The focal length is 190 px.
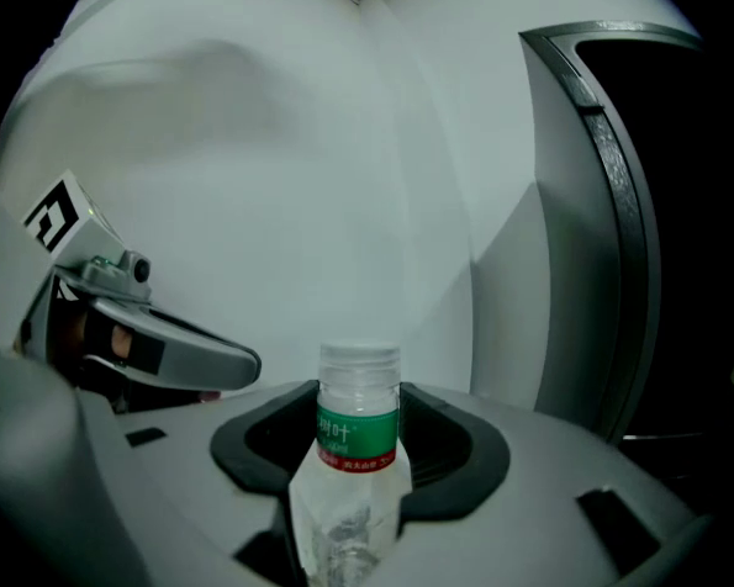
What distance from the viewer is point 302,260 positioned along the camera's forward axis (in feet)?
0.964

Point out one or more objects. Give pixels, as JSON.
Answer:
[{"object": "clear plastic bottle", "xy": [357, 444]}]

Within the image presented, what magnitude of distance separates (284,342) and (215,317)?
0.109 metres

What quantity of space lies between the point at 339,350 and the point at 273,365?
0.240m

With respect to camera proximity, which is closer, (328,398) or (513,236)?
(328,398)

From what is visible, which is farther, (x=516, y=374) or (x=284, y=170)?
(x=516, y=374)

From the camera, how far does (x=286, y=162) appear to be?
0.862ft

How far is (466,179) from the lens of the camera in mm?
403

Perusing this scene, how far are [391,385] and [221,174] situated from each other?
0.324m

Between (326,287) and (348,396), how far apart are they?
263 millimetres

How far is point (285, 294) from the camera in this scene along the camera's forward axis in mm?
275

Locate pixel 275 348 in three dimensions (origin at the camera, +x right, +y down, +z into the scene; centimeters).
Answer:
(-14.1, 8.5, 26.4)

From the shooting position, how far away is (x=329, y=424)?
7.3 centimetres

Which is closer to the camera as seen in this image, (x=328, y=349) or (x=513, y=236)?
(x=328, y=349)

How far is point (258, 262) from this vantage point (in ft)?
0.803

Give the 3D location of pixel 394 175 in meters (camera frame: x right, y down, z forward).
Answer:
(0.076, -0.322, 0.459)

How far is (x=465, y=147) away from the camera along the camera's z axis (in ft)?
1.283

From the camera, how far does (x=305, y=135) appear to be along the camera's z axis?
0.282 m
